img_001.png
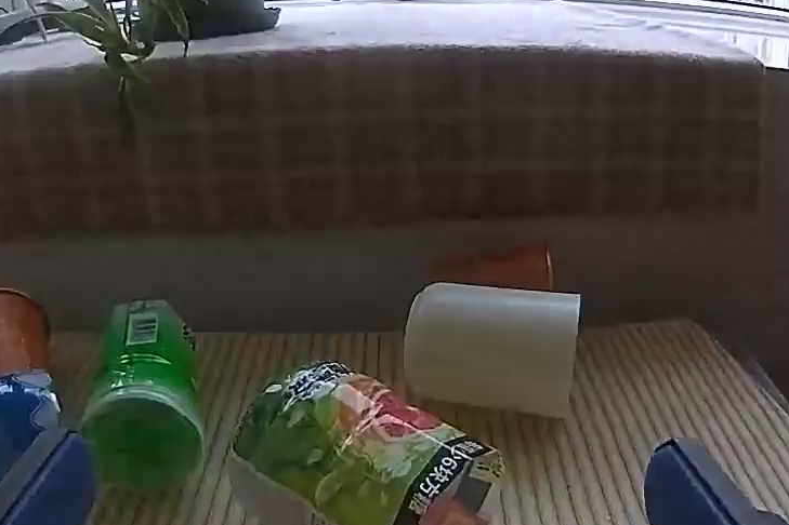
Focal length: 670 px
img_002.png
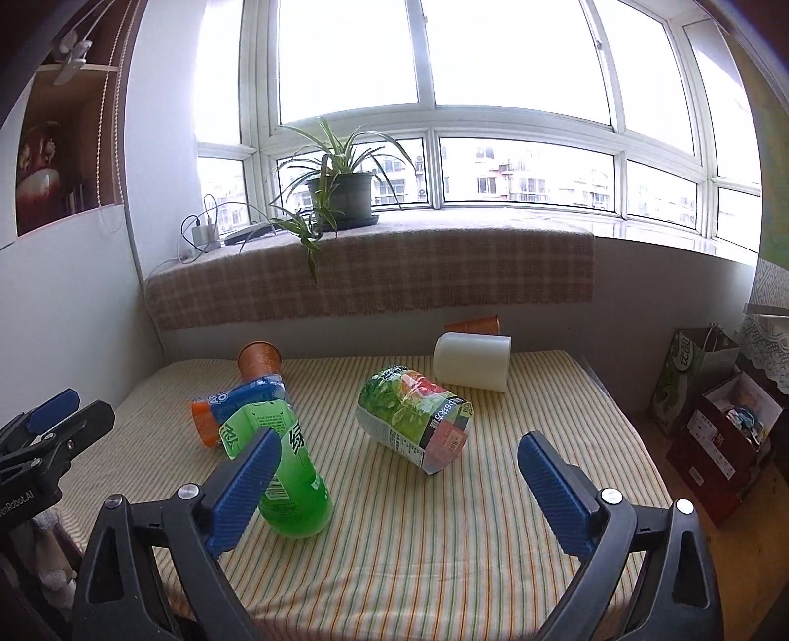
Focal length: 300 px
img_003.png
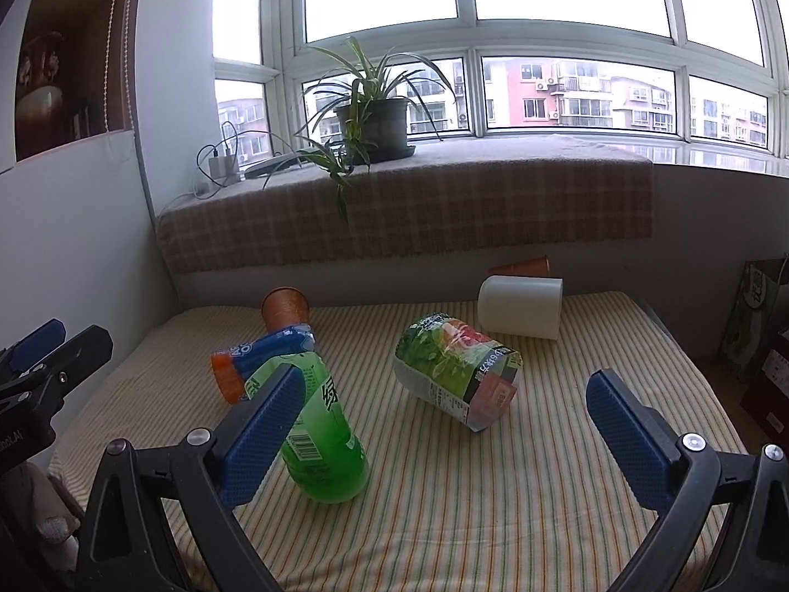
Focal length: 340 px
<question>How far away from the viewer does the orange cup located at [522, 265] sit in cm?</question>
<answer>approx. 45.2 cm</answer>
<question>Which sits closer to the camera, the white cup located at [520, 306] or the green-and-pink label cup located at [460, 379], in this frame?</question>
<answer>the green-and-pink label cup</answer>
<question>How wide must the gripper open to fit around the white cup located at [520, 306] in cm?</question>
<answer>approx. 6.9 cm</answer>
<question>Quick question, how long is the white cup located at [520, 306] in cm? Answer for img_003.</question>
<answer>approx. 9.8 cm</answer>
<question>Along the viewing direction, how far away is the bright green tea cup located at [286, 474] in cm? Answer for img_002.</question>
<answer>approx. 19.2 cm</answer>
